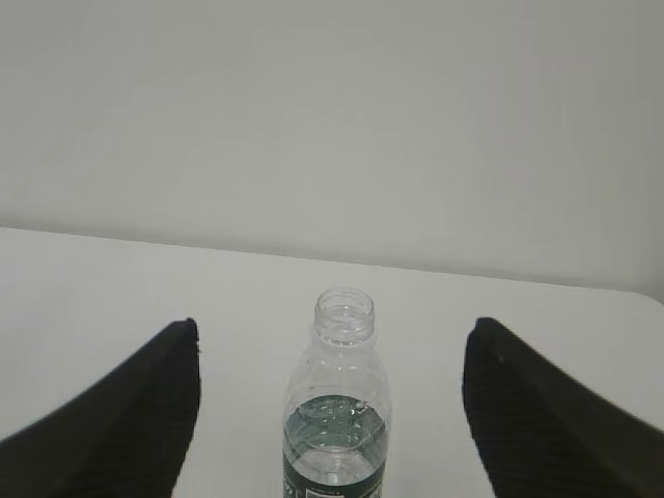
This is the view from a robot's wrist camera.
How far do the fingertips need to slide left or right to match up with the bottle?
Around 0.006m to the right.
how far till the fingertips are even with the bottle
Around 0.100m forward.
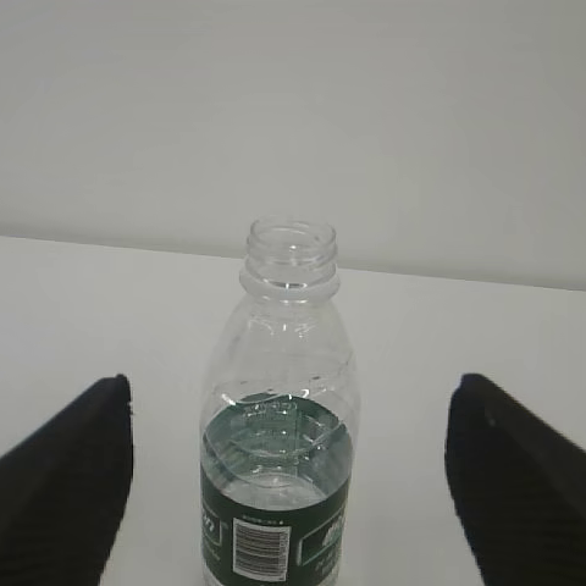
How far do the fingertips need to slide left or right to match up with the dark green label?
Around 0.011m to the left.
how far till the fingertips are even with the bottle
Around 0.068m forward.
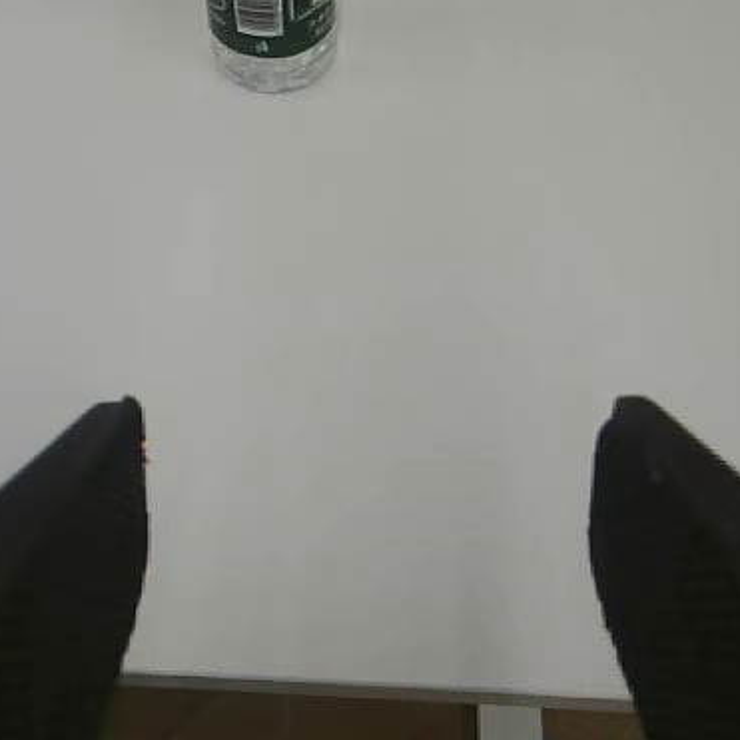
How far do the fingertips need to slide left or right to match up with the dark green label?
Around 0.035m to the left.
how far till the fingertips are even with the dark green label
Around 0.334m forward.
